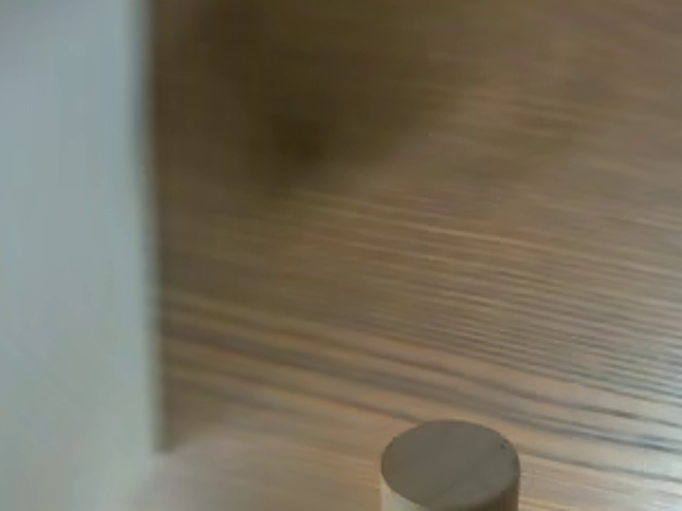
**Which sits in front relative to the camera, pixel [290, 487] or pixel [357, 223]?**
pixel [357, 223]

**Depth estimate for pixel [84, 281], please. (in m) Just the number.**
0.210

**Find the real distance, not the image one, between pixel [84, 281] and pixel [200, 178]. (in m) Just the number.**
0.045

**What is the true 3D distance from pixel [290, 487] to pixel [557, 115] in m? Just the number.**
0.157

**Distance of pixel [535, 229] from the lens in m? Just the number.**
0.199

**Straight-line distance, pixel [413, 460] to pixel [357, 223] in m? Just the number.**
0.138

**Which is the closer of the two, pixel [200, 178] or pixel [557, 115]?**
pixel [557, 115]

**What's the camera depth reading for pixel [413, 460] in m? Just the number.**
0.082

